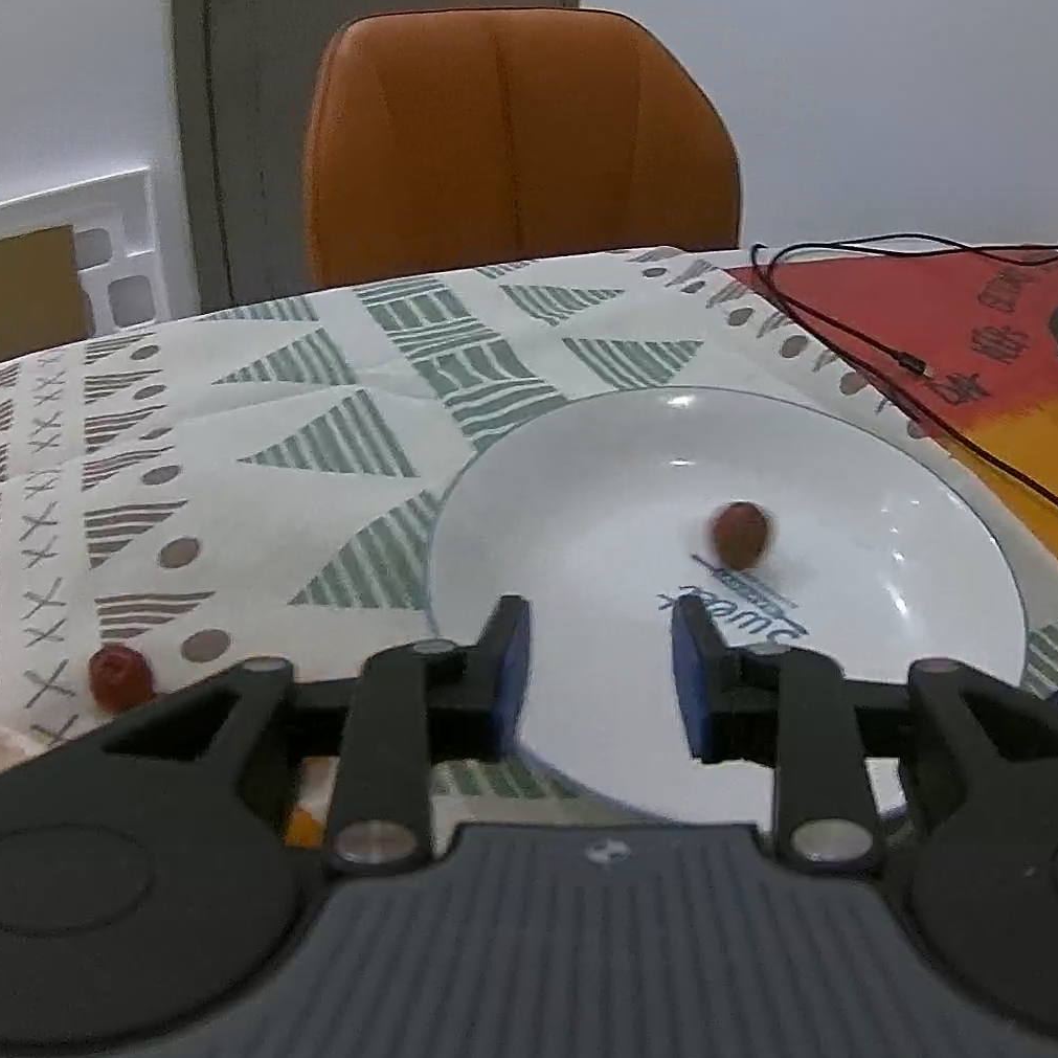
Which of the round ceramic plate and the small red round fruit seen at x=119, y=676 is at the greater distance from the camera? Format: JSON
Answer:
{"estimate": "round ceramic plate"}
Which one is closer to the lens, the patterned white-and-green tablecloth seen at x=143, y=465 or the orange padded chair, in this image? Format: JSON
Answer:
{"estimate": "patterned white-and-green tablecloth"}
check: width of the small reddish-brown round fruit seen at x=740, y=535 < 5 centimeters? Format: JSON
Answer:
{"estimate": true}
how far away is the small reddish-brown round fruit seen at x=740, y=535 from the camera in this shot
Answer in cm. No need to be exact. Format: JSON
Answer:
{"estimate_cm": 28}
